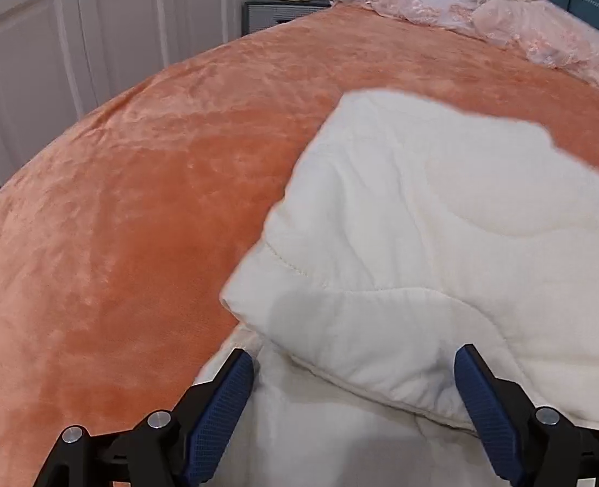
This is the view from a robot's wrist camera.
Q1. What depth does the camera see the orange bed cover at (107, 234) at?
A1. 19 cm

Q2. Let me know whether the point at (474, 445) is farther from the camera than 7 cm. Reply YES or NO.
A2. YES

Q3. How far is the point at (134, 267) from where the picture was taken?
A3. 17 cm

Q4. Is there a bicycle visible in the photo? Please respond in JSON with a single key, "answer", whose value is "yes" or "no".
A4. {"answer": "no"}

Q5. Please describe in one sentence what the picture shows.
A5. The picture shows a gripper with dark blue pads positioned at a folded white quilted fabric item resting on a soft orange cover, with pale panelled doors in the background.

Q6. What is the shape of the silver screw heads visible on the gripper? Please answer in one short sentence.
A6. The screw heads are round.

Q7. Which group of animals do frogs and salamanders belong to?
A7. Amphibians

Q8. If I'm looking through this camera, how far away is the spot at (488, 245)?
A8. 14 cm

